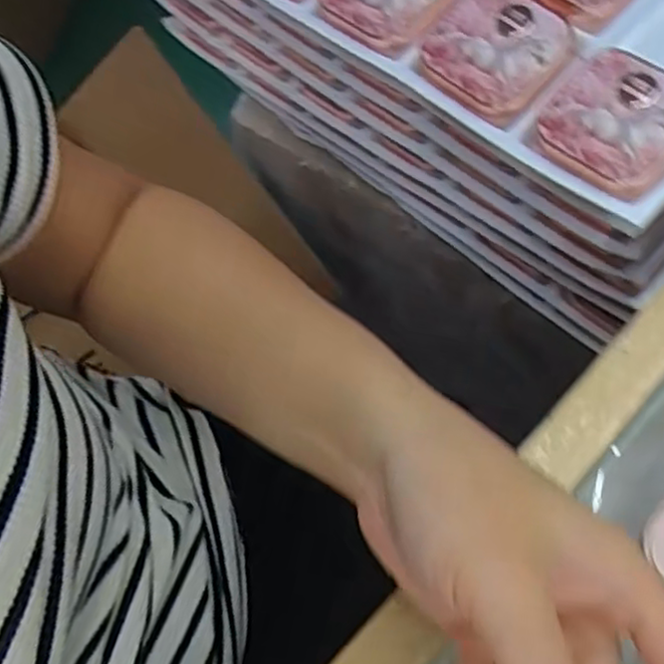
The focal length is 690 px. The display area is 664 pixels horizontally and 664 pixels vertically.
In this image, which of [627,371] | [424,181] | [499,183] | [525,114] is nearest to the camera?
[627,371]

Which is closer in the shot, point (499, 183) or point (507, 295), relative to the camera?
point (499, 183)

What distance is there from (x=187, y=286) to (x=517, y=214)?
247 millimetres

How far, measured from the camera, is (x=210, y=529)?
0.37 m

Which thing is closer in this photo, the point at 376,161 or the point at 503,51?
the point at 503,51

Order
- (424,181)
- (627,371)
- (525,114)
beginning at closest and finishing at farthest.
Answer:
(627,371) → (525,114) → (424,181)

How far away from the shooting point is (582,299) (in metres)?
0.49

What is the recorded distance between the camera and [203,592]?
1.159ft

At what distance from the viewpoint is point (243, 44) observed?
2.019 feet

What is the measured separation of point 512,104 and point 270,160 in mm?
405

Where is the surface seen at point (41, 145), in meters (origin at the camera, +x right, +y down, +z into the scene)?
(-0.109, -0.075, 0.300)

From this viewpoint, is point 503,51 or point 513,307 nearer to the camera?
point 503,51

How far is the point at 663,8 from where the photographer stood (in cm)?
40.5

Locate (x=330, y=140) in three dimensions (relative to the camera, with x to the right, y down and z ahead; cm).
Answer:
(0.4, -17.2, 62.0)

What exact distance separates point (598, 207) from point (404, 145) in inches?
7.98

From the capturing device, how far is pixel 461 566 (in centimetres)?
18.0

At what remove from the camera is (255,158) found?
30.10 inches

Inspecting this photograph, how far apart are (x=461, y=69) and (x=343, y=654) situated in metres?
0.31

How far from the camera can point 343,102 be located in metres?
0.55

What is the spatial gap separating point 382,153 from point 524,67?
19.2 cm

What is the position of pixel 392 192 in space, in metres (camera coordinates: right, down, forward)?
(0.058, -0.125, 0.607)

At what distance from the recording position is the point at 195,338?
311 mm

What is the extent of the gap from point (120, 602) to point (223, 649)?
2.59 inches
